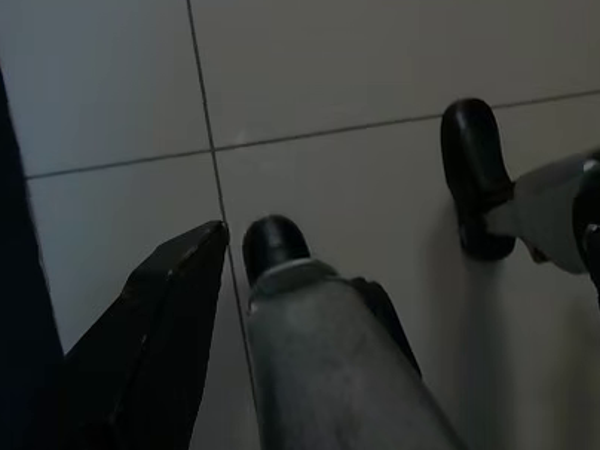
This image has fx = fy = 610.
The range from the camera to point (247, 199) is 65 cm.
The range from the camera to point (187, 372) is 9 cm.
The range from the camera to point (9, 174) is 59 cm.
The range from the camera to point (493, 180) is 62 cm.
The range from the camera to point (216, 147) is 63 cm.
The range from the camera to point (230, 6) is 61 cm.
